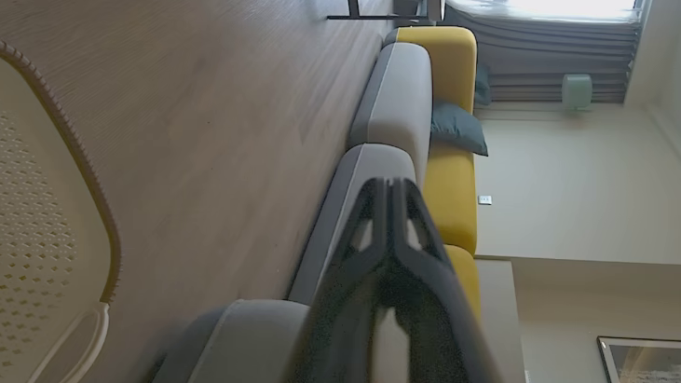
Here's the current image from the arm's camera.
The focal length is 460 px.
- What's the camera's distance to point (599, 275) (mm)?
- Approximately 2604 millimetres
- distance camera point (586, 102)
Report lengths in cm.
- Approximately 363.5 centimetres
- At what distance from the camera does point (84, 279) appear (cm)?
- Approximately 52.2 centimetres
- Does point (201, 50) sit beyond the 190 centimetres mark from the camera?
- No
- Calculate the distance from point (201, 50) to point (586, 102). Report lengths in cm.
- Approximately 363.8 centimetres
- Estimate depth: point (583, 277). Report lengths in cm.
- Approximately 263.5 centimetres
